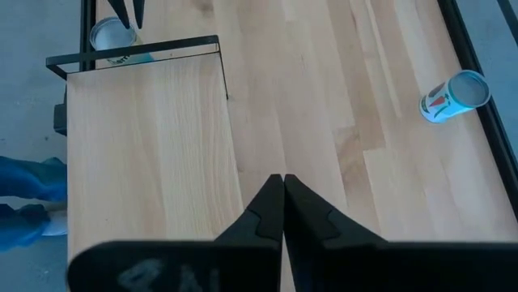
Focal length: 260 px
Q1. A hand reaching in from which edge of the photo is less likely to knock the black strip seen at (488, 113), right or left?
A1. Left

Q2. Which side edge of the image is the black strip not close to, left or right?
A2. Left

